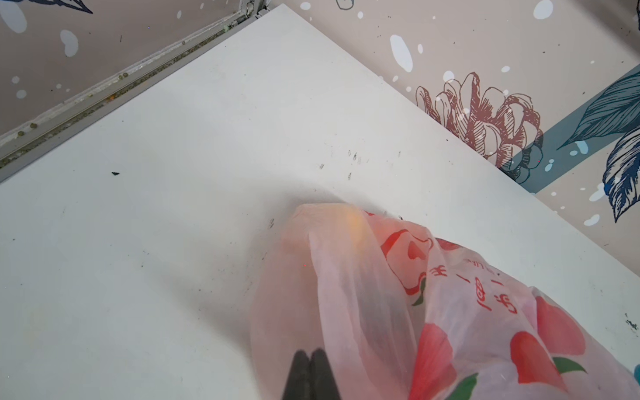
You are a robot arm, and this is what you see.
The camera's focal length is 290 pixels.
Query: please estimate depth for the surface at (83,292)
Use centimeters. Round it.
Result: 21 cm
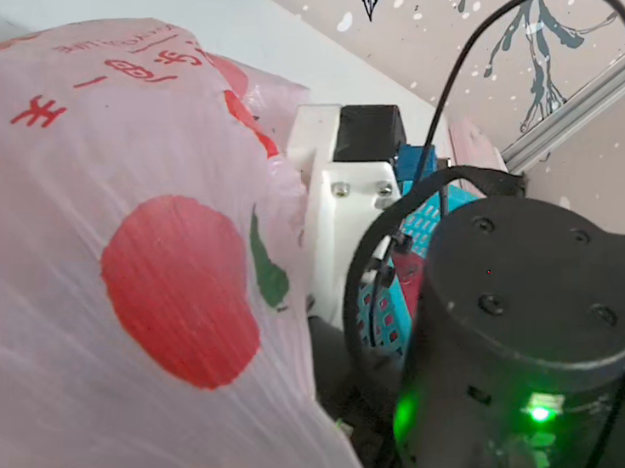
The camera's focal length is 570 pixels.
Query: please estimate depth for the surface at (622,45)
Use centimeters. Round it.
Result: 86 cm
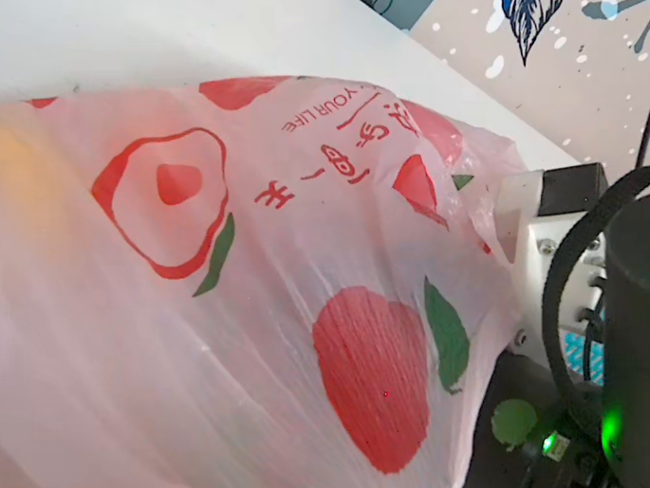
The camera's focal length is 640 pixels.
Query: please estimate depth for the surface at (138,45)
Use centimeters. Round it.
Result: 40 cm
